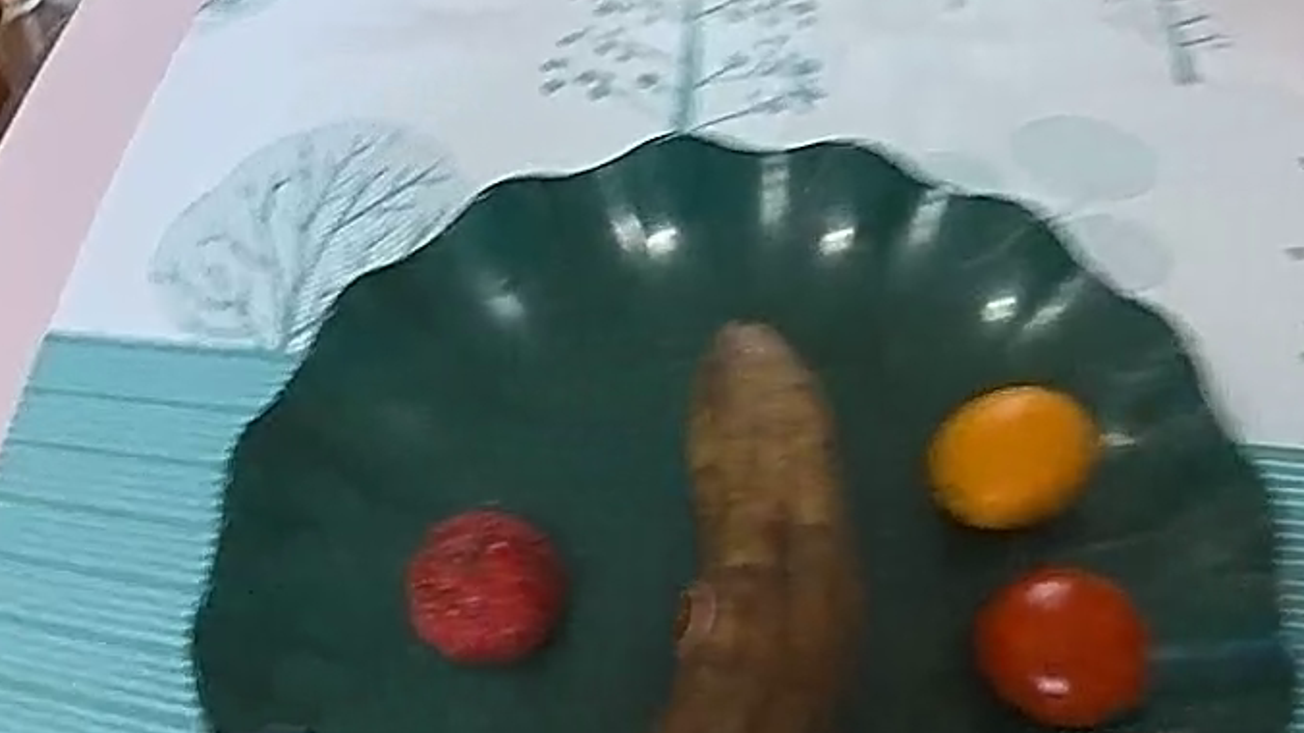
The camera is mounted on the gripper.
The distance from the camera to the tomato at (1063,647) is 9.3 in.
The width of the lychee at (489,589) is 1.3 in.
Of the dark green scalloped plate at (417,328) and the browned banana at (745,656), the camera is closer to the browned banana.
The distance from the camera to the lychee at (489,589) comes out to 9.5 in.
